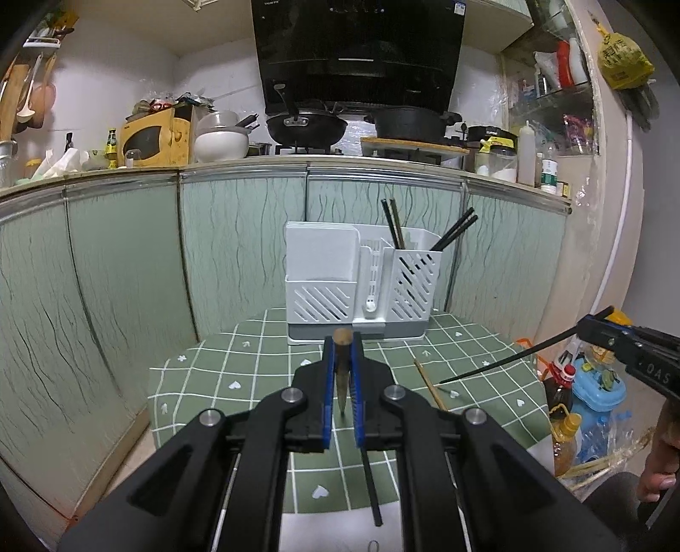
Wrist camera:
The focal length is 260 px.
Looking at this photo, would you say the point at x=260, y=157 is nearer to the camera than the point at x=171, y=405? Reply YES or NO.
Answer:
NO
I need to know: is the point at x=145, y=296 over 100 centimeters from the camera? Reply YES or NO.
Answer:
NO
Is the point at x=315, y=473 further back in the scene than the point at x=506, y=200? Reply YES or NO.
Answer:
NO
Given the point at x=469, y=384 and the point at x=179, y=199, return the one closer to the camera.
Answer:
the point at x=469, y=384
distance from the point at x=171, y=405 to the point at x=506, y=200 (cm)?
Answer:
roughly 90.7 centimeters
Kindly provide the distance between the point at x=469, y=384 and the point at x=145, y=296. Report lengths in cm.
Answer:
roughly 84.3 centimeters
